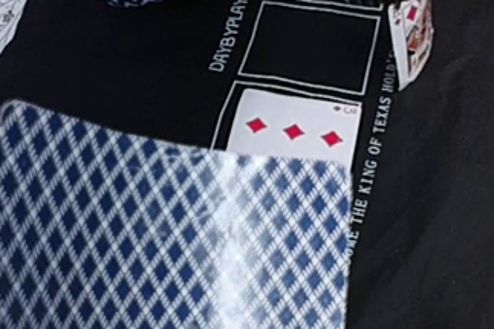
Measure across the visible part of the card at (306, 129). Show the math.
Physical size ≈ 8.4 cm
Edges: (234, 119), (355, 137)
Size in pixels = √((355 - 234)² + (137 - 119)²) = 122 px
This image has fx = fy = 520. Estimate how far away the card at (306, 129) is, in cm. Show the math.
Depth = focal length · physical size / size in pixels = 520 · 8.4 / 122 = 35.8 cm
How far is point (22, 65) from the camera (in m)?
0.467
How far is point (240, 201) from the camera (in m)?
0.076
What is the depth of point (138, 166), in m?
0.072
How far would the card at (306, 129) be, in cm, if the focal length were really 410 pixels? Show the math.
Depth = focal length · physical size / size in pixels = 410 · 8.4 / 122 = 28.2 cm
